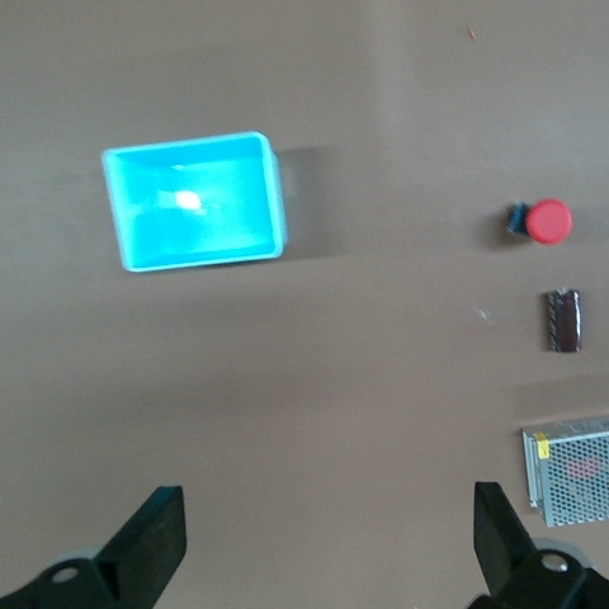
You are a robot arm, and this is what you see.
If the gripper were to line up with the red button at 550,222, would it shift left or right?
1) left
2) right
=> 2
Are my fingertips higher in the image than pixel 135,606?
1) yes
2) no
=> 1
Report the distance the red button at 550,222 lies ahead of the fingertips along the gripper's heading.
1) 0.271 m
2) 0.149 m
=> 1
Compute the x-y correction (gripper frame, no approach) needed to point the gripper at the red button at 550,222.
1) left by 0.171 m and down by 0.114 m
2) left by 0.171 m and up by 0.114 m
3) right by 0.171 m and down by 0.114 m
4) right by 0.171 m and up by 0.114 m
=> 4
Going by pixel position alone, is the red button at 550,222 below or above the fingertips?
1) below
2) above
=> 2
